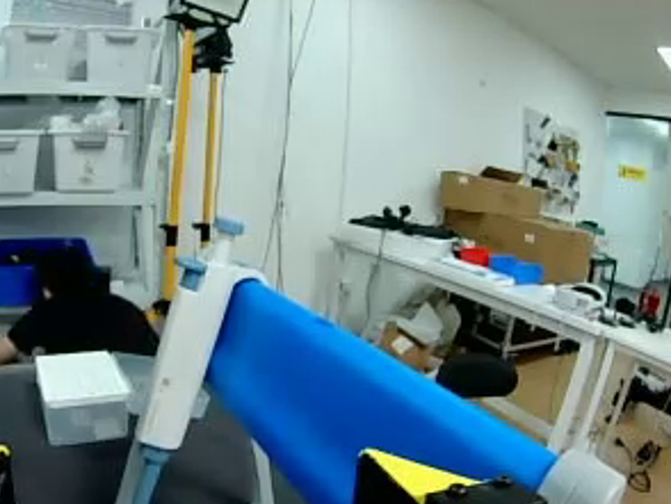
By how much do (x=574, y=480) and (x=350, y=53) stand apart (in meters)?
3.008

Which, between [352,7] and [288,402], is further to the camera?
[352,7]

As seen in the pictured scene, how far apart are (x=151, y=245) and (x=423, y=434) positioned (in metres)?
2.176

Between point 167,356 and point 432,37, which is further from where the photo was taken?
point 432,37

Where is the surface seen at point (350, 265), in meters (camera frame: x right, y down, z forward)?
(0.092, 0.082, 2.973)

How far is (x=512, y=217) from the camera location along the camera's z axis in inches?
121.53

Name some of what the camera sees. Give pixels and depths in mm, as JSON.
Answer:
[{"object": "pipette", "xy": [167, 400], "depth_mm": 260}, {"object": "white tip box", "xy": [83, 395], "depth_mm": 473}, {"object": "blue-topped stand", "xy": [361, 416], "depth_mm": 174}]

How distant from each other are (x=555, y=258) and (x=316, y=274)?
5.341ft

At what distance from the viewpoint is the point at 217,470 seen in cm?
48.7

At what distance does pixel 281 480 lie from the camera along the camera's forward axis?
1.599ft

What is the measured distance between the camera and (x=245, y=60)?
7.960ft

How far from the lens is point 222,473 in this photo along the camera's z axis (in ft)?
1.593

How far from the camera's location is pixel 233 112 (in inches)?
95.85

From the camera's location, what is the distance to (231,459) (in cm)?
51.2

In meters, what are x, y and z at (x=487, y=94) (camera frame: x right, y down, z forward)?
(1.295, -1.249, 3.652)

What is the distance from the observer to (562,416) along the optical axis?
1537 mm

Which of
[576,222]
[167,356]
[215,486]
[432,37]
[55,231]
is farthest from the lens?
[576,222]

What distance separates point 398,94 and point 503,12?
1.570 m
